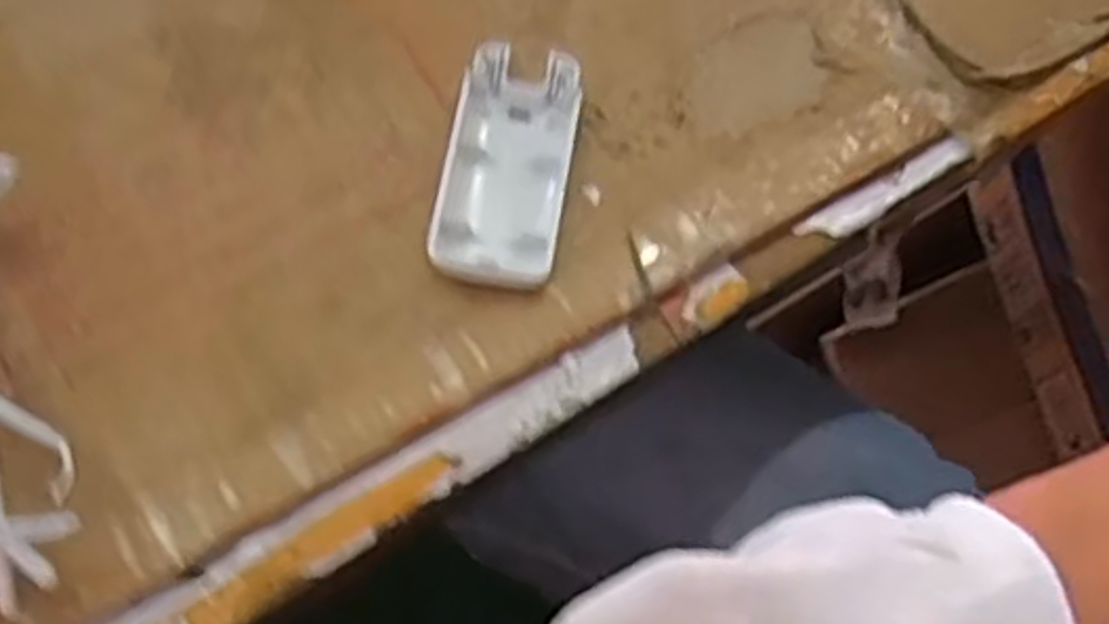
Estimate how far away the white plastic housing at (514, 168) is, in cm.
44.4
